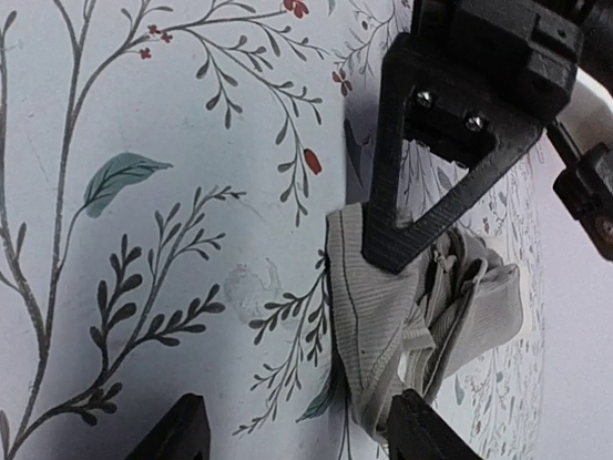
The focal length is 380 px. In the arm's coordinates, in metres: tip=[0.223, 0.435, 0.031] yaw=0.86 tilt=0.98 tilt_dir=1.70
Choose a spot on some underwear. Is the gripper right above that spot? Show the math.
Underwear: pixel (375, 308)
Where the gripper would land: (247, 396)
Error right in the picture: about 0.042 m
Error up in the picture: about 0.027 m
Picture right, in the arm's axes = (cos(yaw), sin(yaw)) = (cos(0.86), sin(0.86)) = (0.652, 0.758)
Picture up, in the arm's axes = (-sin(yaw), cos(yaw)) = (-0.758, 0.652)
Move = error right * picture right + error up * picture up = 0.042 * (0.652, 0.758) + 0.027 * (-0.758, 0.652) = (0.007, 0.049) m
Target = tip + move = (0.223, 0.435) + (0.007, 0.049) = (0.230, 0.484) m
Distance to move = sqrt(0.007^2 + 0.049^2) = 0.049 m
Lined up (within 0.02 m)? 0.049 >= 0.02, so no
